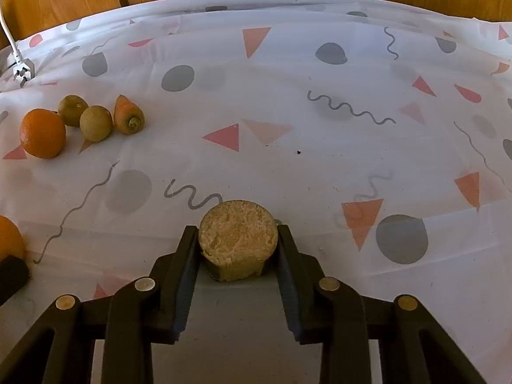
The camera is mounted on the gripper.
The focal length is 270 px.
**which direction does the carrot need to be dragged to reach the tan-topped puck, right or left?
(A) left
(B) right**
B

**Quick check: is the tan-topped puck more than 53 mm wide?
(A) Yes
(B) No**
B

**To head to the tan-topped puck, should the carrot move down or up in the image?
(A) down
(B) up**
A

